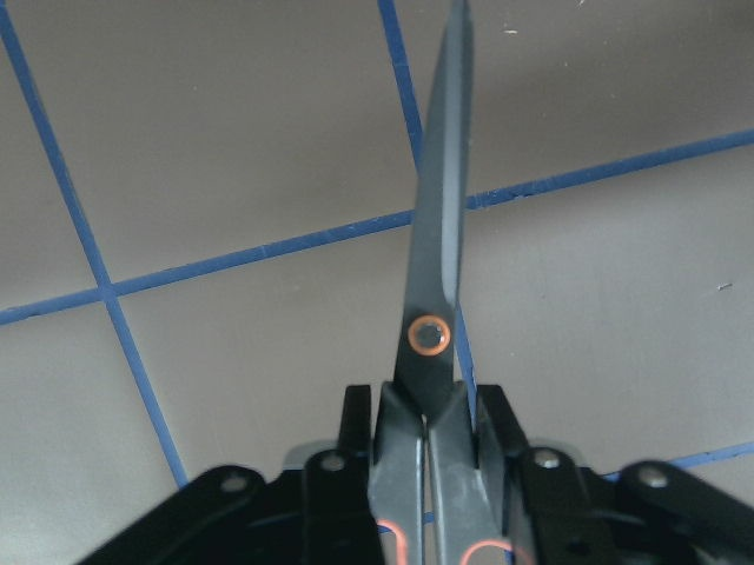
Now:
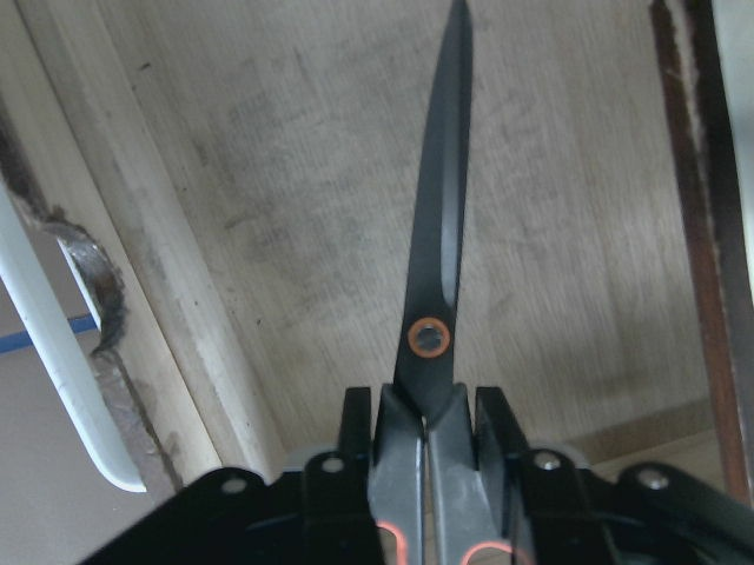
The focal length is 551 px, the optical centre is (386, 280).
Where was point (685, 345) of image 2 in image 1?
out of view
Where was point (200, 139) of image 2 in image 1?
out of view
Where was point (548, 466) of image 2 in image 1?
on the gripper
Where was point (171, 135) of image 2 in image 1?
out of view
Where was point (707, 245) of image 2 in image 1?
out of view
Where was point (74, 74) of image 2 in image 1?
out of view
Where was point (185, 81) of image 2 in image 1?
out of view
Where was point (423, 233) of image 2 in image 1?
moved
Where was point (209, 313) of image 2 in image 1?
out of view
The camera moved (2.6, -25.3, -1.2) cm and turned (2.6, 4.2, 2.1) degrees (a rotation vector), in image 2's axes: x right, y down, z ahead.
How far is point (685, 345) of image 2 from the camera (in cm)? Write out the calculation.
Same point in image 1: out of view, so can't triangulate
Depth: about 23.1 cm
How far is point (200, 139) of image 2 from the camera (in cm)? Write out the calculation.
Same point in image 1: out of view, so can't triangulate
Depth: about 21.5 cm
